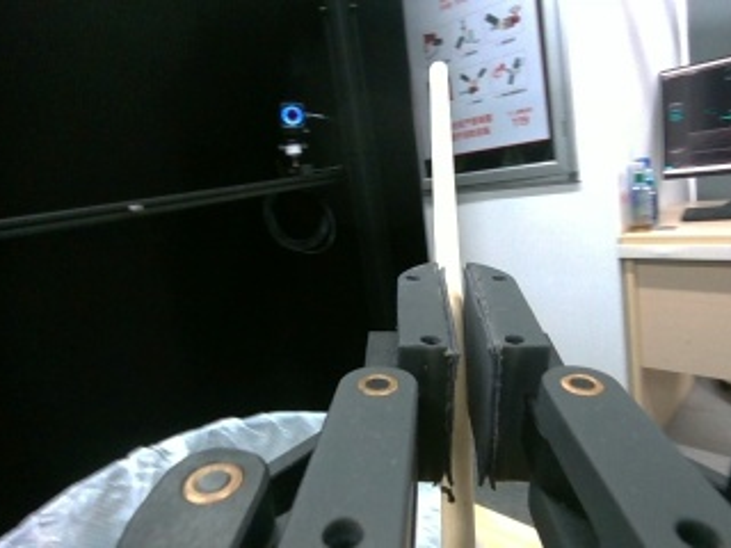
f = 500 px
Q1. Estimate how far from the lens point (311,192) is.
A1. 5.5ft

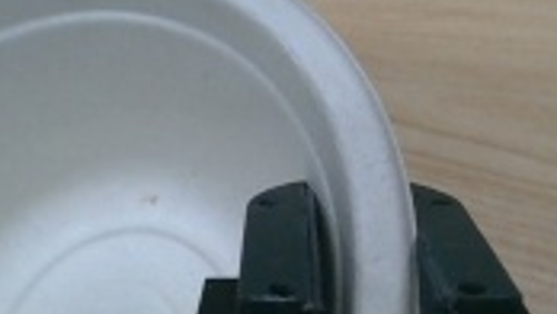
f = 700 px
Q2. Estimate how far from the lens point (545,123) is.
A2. 0.5ft

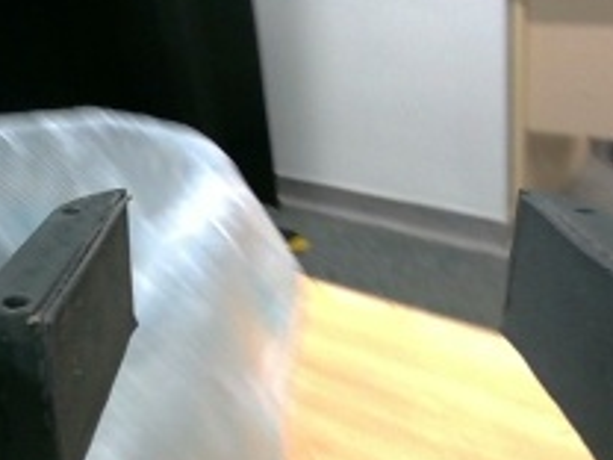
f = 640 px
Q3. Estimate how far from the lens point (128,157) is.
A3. 1.0ft

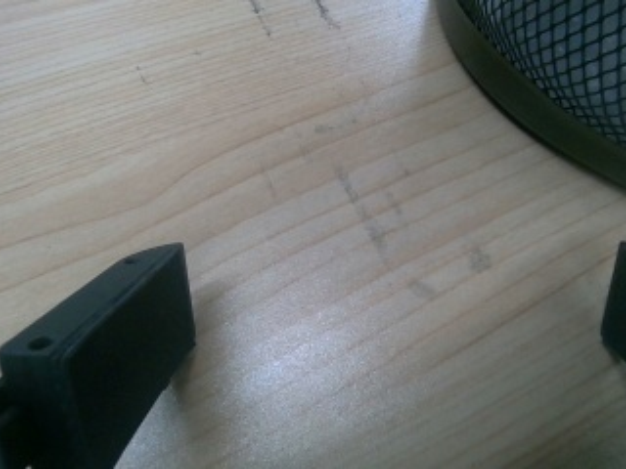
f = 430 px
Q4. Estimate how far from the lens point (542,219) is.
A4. 0.4ft

